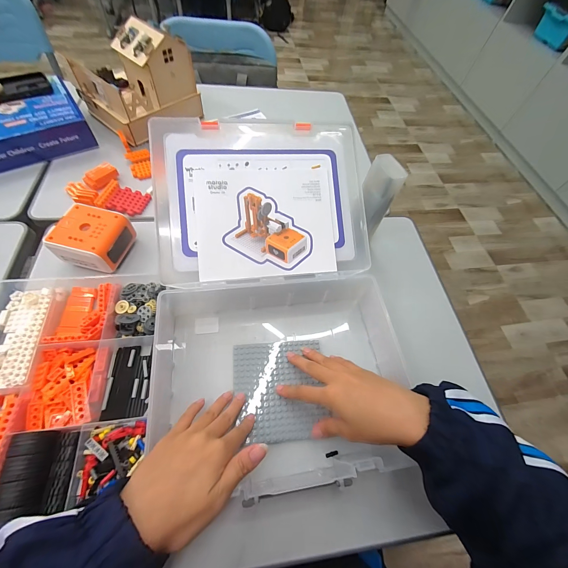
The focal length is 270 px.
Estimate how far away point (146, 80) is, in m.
0.493
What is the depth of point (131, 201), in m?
0.501
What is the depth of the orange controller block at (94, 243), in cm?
42.4
